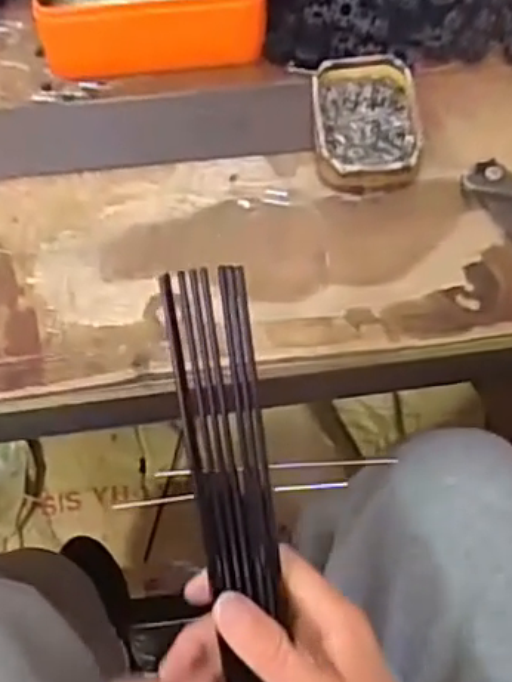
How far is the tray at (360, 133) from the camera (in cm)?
49.7
